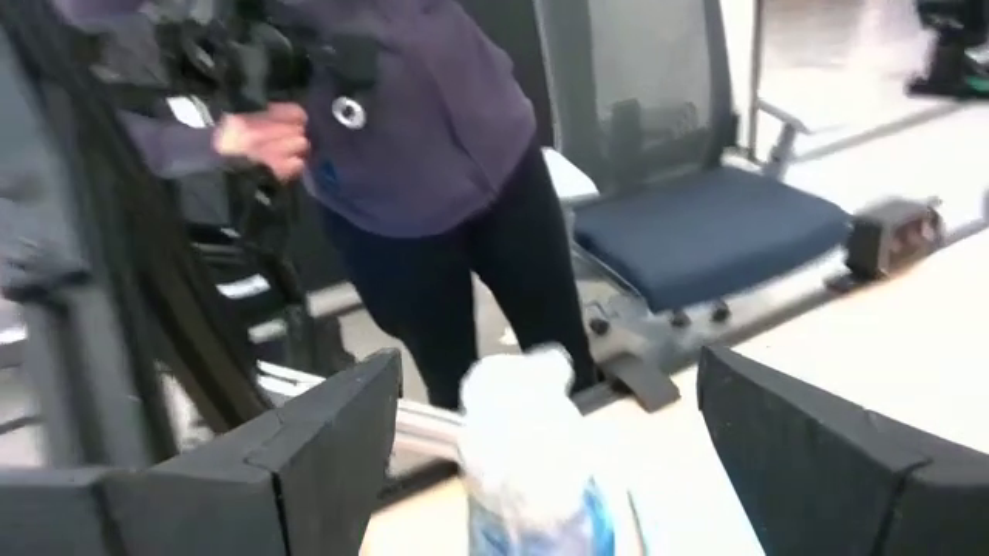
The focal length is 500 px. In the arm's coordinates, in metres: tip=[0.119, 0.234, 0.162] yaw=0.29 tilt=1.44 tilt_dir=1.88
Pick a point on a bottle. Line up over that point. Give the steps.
Bottle: pixel (536, 508)
Where the gripper would land: (544, 364)
Offset right in the picture ≈ -0.007 m
Offset up in the picture ≈ -0.022 m
Picture right, in the arm's axes = (cos(yaw), sin(yaw)) = (cos(0.29), sin(0.29)) = (0.958, 0.286)
Picture up, in the arm's axes = (-sin(yaw), cos(yaw)) = (-0.286, 0.958)
Move = offset right × picture right + offset up × picture up = -0.007 × (0.958, 0.286) + (-0.022) × (-0.286, 0.958) = (0.000, -0.023) m
Goal = tip + move = (0.119, 0.234) + (0.000, -0.023) = (0.119, 0.211) m
Distance to move = √(0.000² + (-0.023)²) = 0.023 m
Lined up before moving (within 0.02 m)? 0.023 ≥ 0.02, so no
